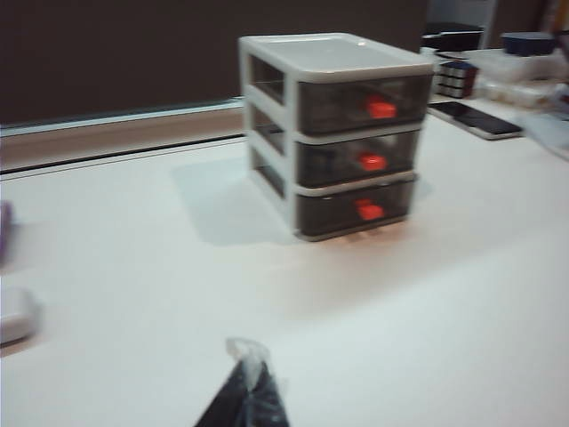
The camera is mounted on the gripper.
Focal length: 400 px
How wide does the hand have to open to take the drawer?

3.8 cm

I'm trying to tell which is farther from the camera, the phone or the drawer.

the phone

